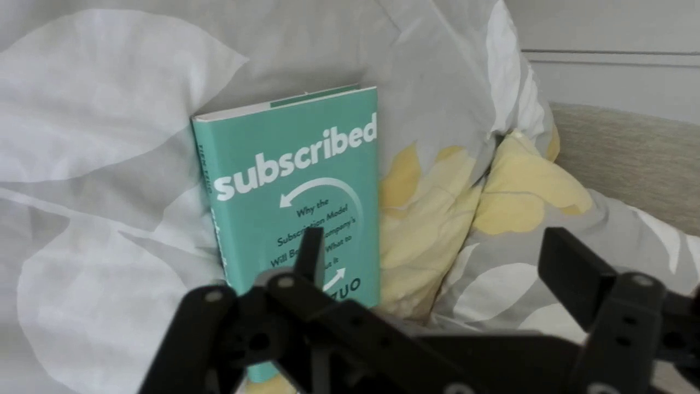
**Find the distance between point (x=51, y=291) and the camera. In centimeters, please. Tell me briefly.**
Approximately 23.8 cm.

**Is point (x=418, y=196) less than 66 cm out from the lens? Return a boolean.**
true

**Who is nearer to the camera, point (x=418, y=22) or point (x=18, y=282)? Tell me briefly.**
Point (x=18, y=282), I think.

